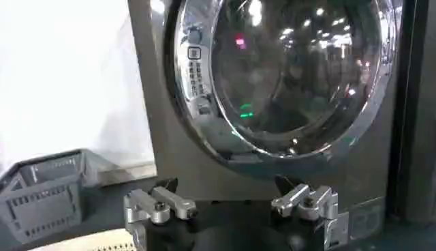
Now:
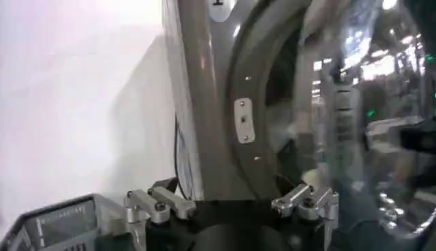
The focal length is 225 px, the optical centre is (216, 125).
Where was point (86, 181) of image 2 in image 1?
[75, 137]
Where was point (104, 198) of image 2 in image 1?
[92, 153]
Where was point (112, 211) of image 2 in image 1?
[99, 165]
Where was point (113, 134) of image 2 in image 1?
[98, 93]
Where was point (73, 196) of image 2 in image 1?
[63, 149]
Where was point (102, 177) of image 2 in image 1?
[89, 134]
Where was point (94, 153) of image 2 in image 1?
[81, 110]
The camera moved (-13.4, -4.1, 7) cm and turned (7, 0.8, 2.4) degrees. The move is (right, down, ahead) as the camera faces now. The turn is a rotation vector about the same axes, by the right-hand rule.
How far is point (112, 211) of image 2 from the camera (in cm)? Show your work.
Match in image 1: (99, 165)
Lens distortion: small
With the camera's turn undone = (99, 165) rotated by (-7, -0.8, -2.4) degrees = (94, 200)
Disparity in x = 94 − 112 = -18 px
Pixels from centre = 94 − 216 = -122 px
Depth = (focal length × move right − pixels from centre × move ahead) ÷ disparity = (225 × (-13.4) − (-122) × 7) ÷ (-18) = (-3015 − (-854)) ÷ (-18) = -2161 ÷ (-18) = 120.1 cm
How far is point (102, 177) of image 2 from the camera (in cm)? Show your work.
Match in image 1: (89, 134)
Lens distortion: small
With the camera's turn undone = (89, 134) rotated by (-7, -0.8, -2.4) degrees = (84, 168)
Disparity in x = 84 − 102 = -18 px
Pixels from centre = 84 − 216 = -132 px
Depth = (focal length × move right − pixels from centre × move ahead) ÷ disparity = (225 × (-13.4) − (-132) × 7) ÷ (-18) = (-3015 − (-924)) ÷ (-18) = -2091 ÷ (-18) = 116.2 cm
